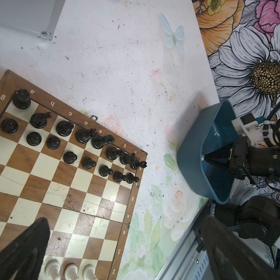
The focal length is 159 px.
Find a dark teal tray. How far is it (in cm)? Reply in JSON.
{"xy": [195, 157], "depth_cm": 33.0}
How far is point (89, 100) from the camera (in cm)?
26.0
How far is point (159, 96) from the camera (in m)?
0.365
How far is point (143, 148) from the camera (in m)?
0.320
